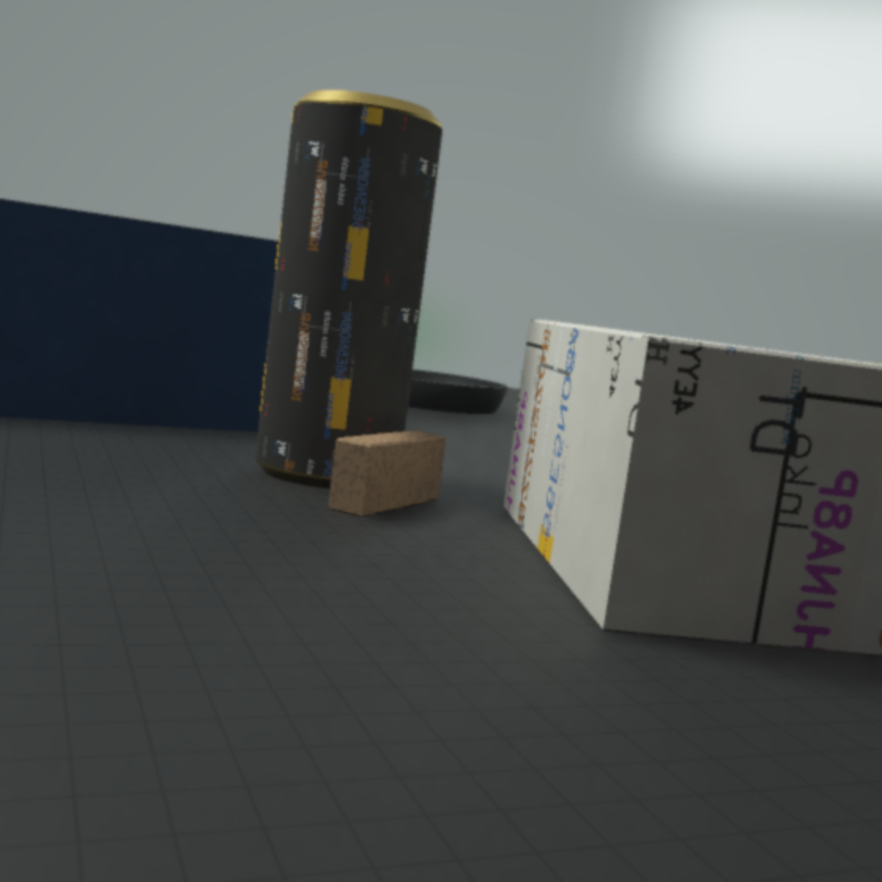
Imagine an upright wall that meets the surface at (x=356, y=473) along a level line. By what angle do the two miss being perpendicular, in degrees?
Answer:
approx. 90°
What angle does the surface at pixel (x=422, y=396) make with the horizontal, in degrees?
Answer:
approx. 70°
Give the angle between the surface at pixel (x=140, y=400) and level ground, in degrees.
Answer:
approx. 90°
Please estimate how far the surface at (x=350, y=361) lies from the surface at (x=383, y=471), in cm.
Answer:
approx. 4.6 cm
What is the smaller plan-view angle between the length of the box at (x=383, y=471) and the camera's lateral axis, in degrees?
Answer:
approx. 62°
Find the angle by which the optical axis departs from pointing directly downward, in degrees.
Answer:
approx. 83°
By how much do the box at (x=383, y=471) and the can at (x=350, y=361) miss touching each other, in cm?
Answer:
approx. 0.6 cm
